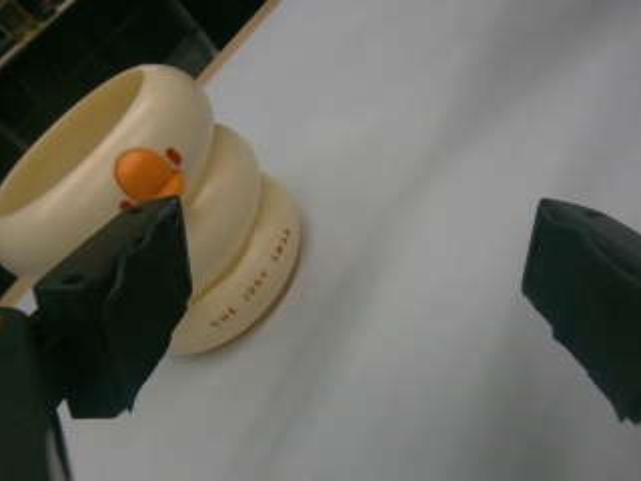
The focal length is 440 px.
* **the spot at pixel <55, 211> z distance from camera:** 14.1 cm.
* **deeper object, the cream ribbed cup at <205, 223> vs the spot at pixel <605, 231>:** The cream ribbed cup at <205, 223>.
* **larger camera distance the spot at pixel <523, 153> or the spot at pixel <227, 121>:** The spot at pixel <227, 121>.
* **the spot at pixel <349, 195> camera depth:** 22.2 cm.
* **the spot at pixel <407, 81> depth:** 25.5 cm.
* **the spot at pixel <421, 239> depth from viewpoint:** 18.0 cm.
